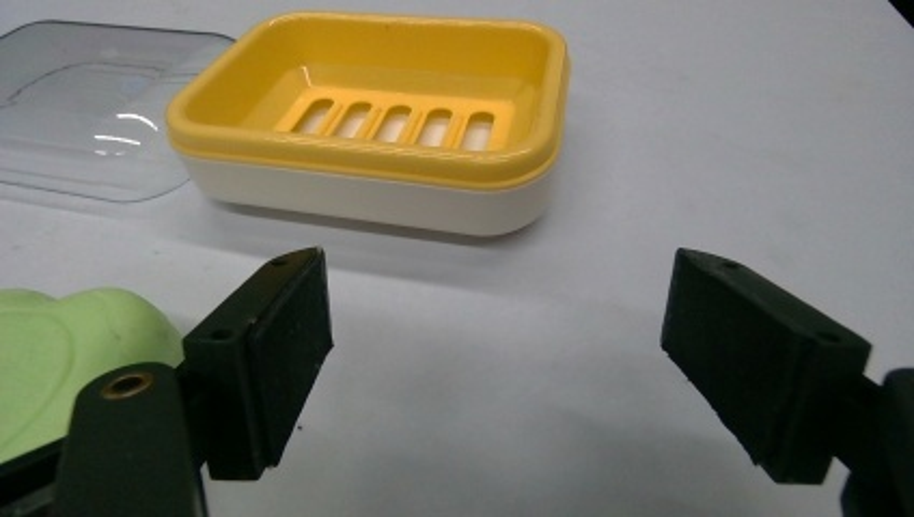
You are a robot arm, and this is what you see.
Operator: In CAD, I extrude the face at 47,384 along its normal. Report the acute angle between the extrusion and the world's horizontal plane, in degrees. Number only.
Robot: 86
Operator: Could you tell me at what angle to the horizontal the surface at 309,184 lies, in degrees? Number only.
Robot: 85
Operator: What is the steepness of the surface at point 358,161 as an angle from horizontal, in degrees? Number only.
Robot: 71
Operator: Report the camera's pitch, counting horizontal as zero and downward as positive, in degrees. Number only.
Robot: 50
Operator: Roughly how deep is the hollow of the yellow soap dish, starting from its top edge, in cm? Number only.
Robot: 3
